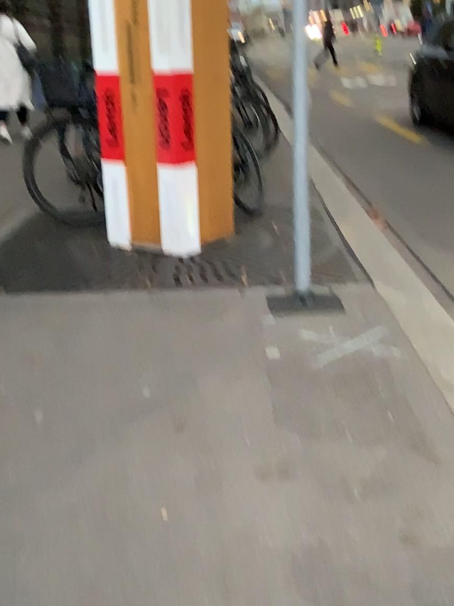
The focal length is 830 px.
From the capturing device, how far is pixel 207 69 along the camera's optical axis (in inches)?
182

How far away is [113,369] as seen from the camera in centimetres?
308

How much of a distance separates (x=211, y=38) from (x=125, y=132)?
70 cm

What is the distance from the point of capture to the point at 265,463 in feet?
7.78

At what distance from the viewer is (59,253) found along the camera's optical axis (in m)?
4.81

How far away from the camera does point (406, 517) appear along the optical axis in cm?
209

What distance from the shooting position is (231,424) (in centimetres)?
261

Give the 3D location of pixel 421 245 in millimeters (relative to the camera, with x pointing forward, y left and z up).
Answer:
(4872, -1152, 341)

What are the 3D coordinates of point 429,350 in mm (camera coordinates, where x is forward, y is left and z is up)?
(3239, -797, -187)

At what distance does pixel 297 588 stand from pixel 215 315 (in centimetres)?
193

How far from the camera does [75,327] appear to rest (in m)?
3.57

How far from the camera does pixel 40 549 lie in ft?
6.54

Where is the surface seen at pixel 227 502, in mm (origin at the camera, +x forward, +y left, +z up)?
(2178, 0, -527)

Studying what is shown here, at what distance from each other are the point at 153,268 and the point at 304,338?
137 cm

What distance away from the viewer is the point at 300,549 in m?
1.97
